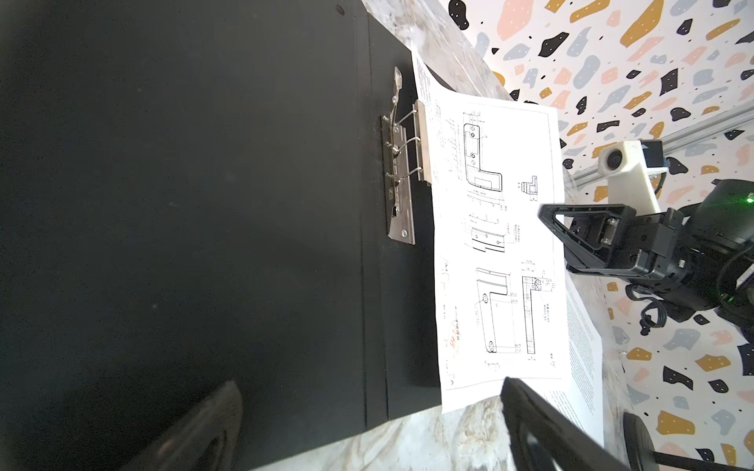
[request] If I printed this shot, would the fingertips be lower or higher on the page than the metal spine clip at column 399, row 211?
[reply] Lower.
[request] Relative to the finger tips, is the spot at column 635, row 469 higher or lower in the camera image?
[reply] Lower.
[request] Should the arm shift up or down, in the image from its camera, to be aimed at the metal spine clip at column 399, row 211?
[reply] Up.
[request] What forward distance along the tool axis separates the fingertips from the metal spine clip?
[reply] Around 124 millimeters.
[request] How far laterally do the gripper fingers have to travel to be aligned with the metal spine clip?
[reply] 22 millimeters right.
